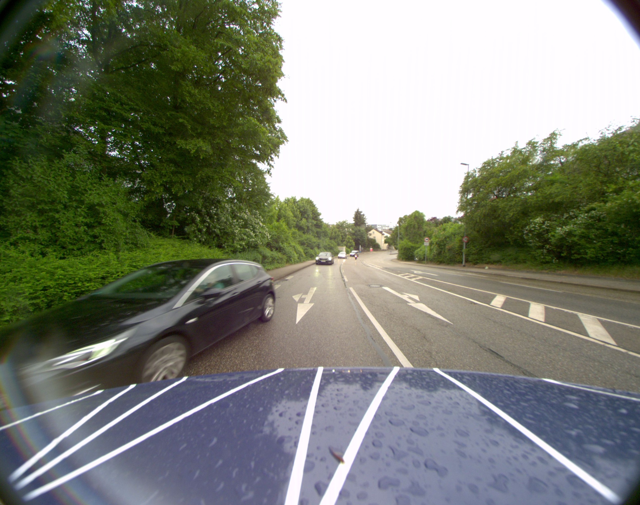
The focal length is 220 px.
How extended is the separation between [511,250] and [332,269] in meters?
14.7

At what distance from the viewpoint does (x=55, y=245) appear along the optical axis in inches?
200

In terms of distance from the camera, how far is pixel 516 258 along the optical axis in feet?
56.2

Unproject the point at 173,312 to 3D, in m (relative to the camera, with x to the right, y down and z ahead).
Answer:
(-1.87, 0.73, 2.83)

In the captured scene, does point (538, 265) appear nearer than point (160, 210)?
No

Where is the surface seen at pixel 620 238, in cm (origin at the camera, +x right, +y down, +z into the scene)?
(1443, -81, 1083)

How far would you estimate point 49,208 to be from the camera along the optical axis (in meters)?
5.18

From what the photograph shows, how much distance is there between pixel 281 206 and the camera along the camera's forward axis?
3811cm

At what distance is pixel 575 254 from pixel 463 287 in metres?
8.67

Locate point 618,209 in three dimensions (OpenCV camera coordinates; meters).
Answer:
(13.60, -2.09, 10.29)

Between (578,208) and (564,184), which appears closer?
(578,208)

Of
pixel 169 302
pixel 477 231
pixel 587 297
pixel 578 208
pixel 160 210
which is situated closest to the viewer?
pixel 169 302

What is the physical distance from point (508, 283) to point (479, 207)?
9.47m

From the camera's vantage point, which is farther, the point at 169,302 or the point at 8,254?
the point at 8,254

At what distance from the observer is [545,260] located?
1475 cm

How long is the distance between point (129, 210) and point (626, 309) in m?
14.9

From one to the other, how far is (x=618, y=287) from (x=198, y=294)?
16677mm

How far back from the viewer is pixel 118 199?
6.72 meters

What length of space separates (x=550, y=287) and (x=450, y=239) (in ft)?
52.5

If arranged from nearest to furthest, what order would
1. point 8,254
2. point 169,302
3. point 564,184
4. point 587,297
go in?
point 169,302, point 8,254, point 587,297, point 564,184

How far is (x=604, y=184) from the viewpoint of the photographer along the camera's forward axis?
11468 mm

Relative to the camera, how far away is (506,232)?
58.8 feet

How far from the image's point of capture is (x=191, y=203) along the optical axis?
33.8 ft
